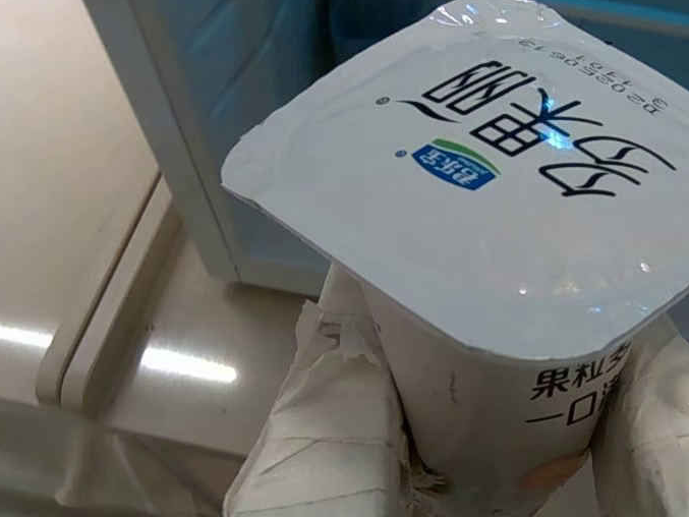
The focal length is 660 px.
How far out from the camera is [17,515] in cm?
128.5

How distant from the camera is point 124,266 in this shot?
1.538ft

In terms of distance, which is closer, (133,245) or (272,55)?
(272,55)

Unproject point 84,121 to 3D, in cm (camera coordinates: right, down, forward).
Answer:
(-20.6, -10.9, 56.9)

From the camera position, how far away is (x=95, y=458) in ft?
2.920

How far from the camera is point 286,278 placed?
17.47 inches

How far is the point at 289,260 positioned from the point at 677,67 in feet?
1.056

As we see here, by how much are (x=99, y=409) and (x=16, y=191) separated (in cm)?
19.5

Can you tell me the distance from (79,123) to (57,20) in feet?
0.423

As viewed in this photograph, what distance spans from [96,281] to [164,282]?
46 millimetres

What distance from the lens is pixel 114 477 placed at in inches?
34.83

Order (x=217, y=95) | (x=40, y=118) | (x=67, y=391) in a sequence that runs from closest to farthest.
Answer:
(x=217, y=95) → (x=67, y=391) → (x=40, y=118)

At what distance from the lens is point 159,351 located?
465 millimetres

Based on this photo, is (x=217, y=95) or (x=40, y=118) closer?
(x=217, y=95)

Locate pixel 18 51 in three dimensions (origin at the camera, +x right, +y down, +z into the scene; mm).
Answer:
(-276, -176, 615)

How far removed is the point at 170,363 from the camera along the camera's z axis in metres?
0.460

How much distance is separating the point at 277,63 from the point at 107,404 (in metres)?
0.243

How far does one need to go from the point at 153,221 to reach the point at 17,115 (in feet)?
0.591

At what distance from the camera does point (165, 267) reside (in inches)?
19.47

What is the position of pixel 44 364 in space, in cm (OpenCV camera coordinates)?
(-18.6, 6.7, 43.5)

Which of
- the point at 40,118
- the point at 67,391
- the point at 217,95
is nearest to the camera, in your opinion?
the point at 217,95

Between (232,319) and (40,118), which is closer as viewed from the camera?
(232,319)

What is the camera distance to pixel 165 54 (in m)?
0.297
